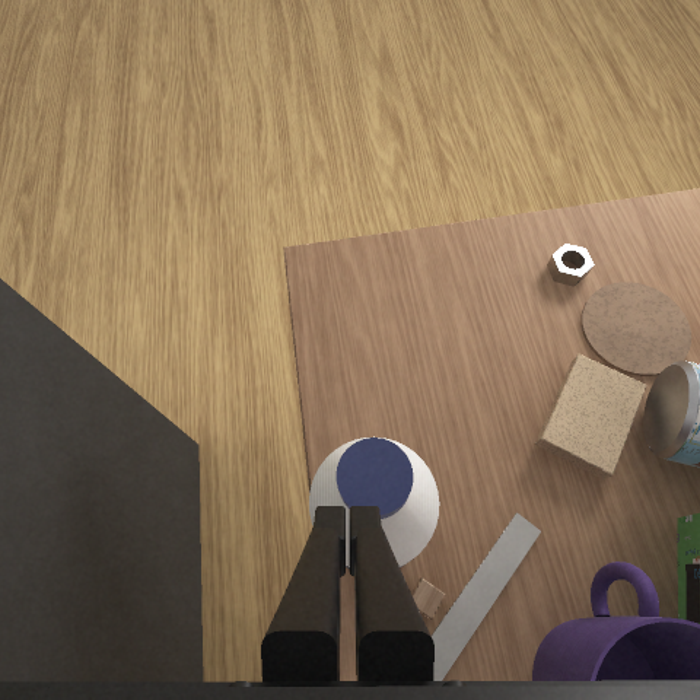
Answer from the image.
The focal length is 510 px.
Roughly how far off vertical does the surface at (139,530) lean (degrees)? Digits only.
0
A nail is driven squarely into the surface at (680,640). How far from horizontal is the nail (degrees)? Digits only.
3
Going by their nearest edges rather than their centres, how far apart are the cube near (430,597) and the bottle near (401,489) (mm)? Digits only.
14
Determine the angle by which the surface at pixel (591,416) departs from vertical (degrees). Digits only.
90
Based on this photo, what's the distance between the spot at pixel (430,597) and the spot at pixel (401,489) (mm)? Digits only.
196
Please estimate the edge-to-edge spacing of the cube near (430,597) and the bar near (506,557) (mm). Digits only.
7
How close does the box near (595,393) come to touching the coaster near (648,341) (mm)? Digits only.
13
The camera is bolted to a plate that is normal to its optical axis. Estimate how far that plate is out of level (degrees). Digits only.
25
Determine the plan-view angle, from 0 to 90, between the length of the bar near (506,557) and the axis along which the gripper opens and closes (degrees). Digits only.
49
